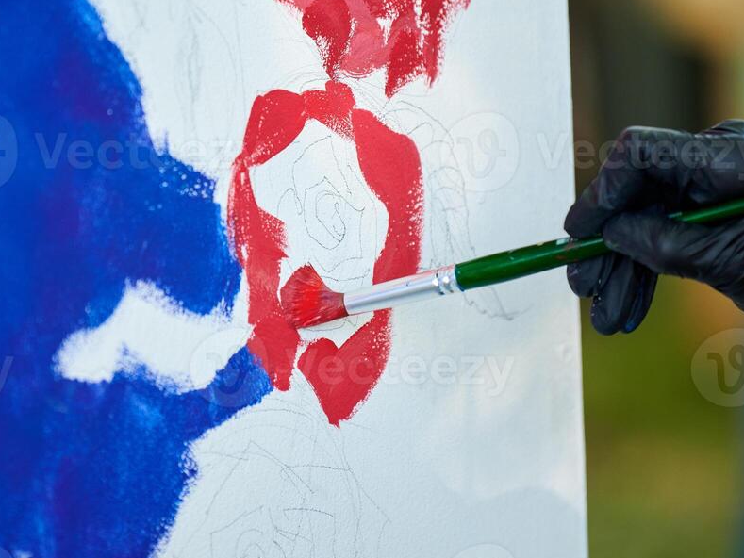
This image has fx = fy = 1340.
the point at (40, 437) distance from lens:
53.3 centimeters.
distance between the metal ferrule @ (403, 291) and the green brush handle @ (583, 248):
7.5 centimeters.
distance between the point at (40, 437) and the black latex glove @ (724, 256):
28.8 centimeters.
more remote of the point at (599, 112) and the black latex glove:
The point at (599, 112).
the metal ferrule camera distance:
53.2 centimeters.
